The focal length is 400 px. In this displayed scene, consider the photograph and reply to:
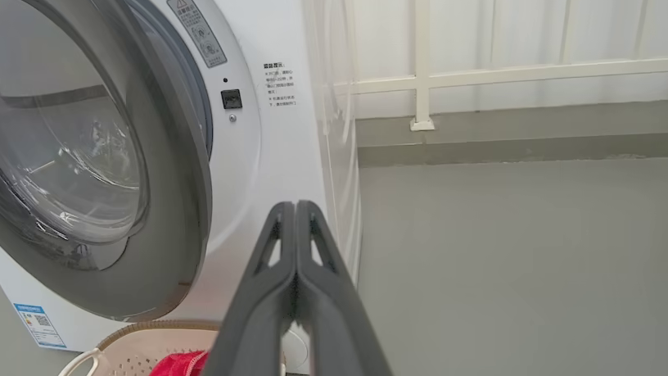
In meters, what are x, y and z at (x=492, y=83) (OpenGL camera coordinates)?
(0.495, 0.332, -1.315)

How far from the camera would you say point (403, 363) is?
0.659 m

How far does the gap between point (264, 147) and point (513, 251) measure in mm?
646

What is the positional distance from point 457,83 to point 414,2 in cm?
26.4

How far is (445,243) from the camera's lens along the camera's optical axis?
3.010 ft

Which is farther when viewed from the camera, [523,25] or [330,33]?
[523,25]

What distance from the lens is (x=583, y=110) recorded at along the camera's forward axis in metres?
1.317

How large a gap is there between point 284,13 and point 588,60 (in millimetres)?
1187

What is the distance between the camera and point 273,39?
0.378 metres

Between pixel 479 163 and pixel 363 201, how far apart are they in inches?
15.32

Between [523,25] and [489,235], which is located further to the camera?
[523,25]

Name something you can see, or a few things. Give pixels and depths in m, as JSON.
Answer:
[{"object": "white railing", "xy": [537, 70], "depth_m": 1.177}, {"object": "low grey kerb", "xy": [578, 135], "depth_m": 1.191}]

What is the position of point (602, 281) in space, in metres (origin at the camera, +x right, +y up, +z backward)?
(0.472, -0.163, -0.787)

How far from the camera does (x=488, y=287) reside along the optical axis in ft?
2.611

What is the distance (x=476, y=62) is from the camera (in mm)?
1250

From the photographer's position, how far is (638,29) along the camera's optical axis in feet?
3.811

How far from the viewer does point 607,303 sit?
0.744 m

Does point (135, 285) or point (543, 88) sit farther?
point (543, 88)
